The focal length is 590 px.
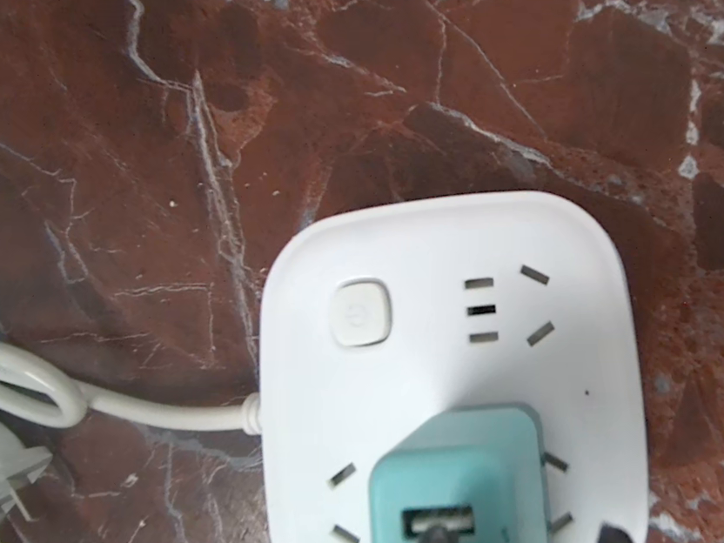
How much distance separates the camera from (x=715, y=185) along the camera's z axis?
15.0 cm

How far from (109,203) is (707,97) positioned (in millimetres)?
200

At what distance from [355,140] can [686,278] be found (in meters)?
0.110

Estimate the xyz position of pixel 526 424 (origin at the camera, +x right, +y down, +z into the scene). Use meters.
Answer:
(0.037, 0.032, 0.129)

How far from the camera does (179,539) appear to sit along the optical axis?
214 millimetres

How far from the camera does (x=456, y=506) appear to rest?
0.104m

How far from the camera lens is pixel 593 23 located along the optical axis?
16.5 cm

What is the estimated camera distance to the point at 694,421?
0.151 meters

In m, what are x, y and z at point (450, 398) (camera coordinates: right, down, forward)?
(0.023, 0.030, 0.151)

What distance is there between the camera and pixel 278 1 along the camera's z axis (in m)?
0.208

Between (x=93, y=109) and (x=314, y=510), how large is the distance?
154mm

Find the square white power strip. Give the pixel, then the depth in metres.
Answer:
[411, 252], 0.157 metres

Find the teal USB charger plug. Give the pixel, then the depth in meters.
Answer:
(460, 461), 0.104 meters

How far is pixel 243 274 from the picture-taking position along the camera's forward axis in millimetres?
209

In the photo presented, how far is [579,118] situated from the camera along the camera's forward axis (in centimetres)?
16.6

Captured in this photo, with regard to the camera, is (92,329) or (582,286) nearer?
(582,286)

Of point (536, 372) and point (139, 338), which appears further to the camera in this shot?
point (139, 338)

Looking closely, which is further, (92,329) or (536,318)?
(92,329)
